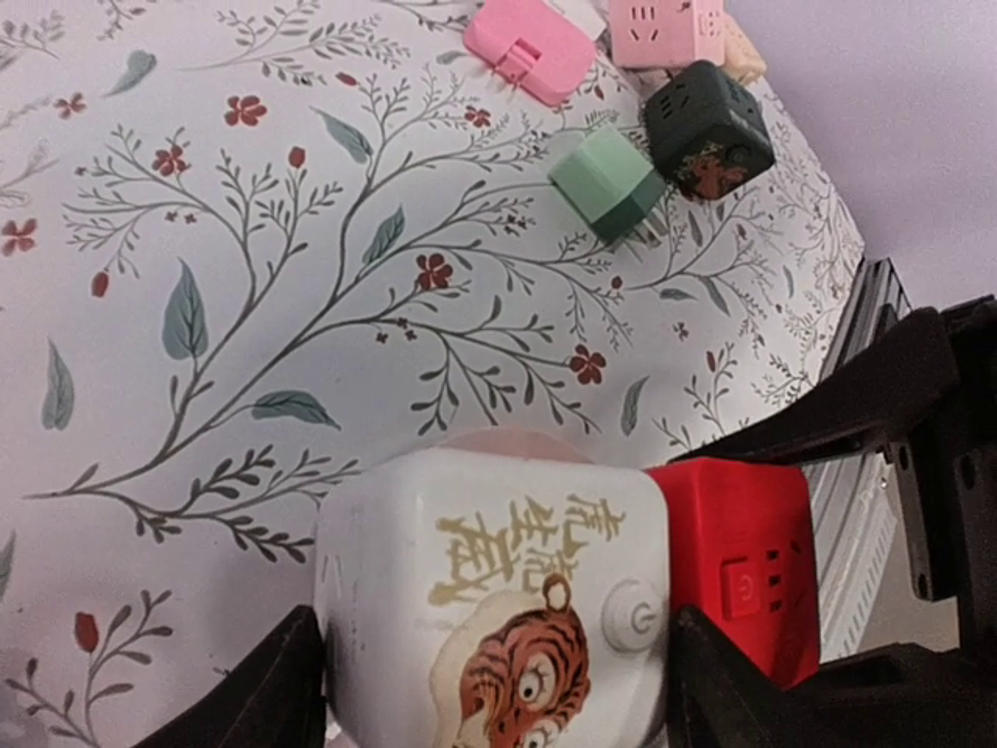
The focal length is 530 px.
Approaching the white tiger cube at (493,588) to sweep it over to the dark cube at (711,147): come at it from the right or left, in camera terms?
=> left
Relative to the green plug at (608,179), is a leftward gripper move in the camera view a move toward or away from it?
=> away from
Considering only the white tiger cube at (493,588) and the dark cube at (711,147), is the white tiger cube at (493,588) in the background or the foreground?
=> the foreground
To approach the dark cube at (711,147) from the side away from the white tiger cube at (493,588), do I come in from the right or left, in the camera view?
=> right
